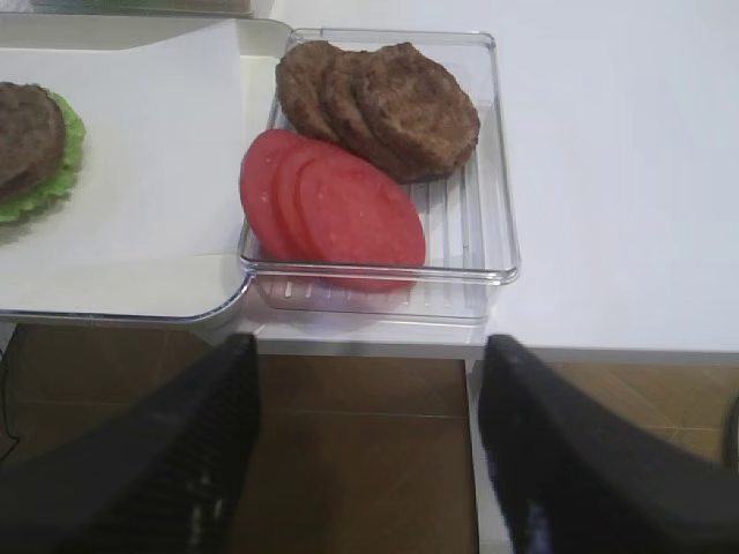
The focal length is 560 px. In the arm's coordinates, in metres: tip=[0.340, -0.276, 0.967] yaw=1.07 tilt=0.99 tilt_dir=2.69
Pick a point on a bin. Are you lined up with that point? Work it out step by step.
Bin: at (491, 173)
Where the gripper would land if lowered vertically: (392, 516)
Error right in the picture ≈ 0.067 m
Error up in the picture ≈ 0.200 m
Picture right, in the arm's axes = (cos(yaw), sin(yaw)) = (cos(1.07), sin(1.07)) = (0.480, 0.877)
Picture up, in the arm's axes = (-sin(yaw), cos(yaw)) = (-0.877, 0.480)
Move = error right × picture right + error up × picture up = 0.067 × (0.480, 0.877) + 0.200 × (-0.877, 0.480) = (-0.143, 0.155) m
Target = tip + move = (0.340, -0.276) + (-0.143, 0.155) = (0.197, -0.121) m
Length of the move = √((-0.143)² + 0.155²) = 0.211 m
Lined up (within 0.02 m)? 0.211 ≥ 0.02, so no
